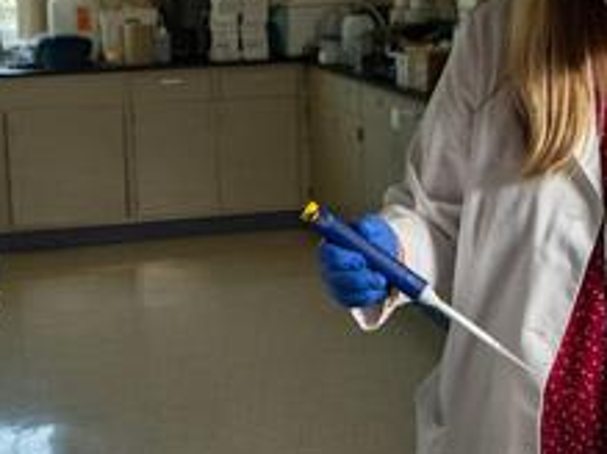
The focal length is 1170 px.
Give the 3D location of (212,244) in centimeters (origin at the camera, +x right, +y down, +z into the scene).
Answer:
(-44, 9, 557)

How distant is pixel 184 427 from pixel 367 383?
66cm

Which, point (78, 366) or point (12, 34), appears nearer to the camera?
point (78, 366)

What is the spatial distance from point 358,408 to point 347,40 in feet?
7.45

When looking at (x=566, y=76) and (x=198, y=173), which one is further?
(x=198, y=173)

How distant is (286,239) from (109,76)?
114 cm

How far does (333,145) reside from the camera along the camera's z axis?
5.38m

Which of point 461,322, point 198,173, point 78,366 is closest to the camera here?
point 461,322

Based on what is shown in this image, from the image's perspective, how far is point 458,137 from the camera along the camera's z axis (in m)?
1.41

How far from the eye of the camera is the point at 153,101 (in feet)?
18.0

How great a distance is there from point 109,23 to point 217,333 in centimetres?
200

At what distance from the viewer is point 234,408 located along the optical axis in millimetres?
3553

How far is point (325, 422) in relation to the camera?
11.3 feet

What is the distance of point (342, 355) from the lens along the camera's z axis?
4019 mm

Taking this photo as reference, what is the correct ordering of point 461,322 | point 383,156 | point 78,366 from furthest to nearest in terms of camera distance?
point 383,156 → point 78,366 → point 461,322

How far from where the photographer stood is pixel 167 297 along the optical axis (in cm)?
473

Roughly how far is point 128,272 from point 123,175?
61cm

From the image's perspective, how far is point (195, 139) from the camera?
18.4 feet

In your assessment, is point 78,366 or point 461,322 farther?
point 78,366

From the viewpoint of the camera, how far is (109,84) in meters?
5.42

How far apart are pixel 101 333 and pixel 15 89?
1.54 meters

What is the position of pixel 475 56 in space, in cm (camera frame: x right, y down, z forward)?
(21, -20, 141)

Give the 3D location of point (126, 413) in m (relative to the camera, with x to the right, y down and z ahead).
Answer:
(-0.54, 0.56, 3.52)
